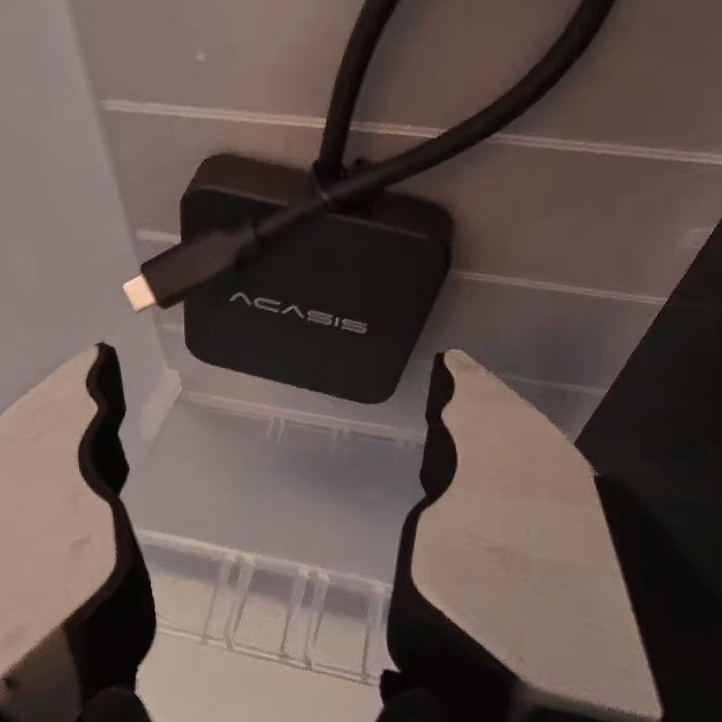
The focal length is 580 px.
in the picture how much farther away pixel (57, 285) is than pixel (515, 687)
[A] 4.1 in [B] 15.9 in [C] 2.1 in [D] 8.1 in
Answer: [A]
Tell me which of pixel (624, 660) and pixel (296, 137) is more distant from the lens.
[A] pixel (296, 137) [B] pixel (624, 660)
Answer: [A]
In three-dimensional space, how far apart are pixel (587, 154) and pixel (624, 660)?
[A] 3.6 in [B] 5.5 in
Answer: [A]
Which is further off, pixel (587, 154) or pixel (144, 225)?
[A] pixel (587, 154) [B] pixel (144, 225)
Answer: [B]
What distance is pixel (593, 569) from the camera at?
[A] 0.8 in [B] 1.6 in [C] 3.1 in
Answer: [C]
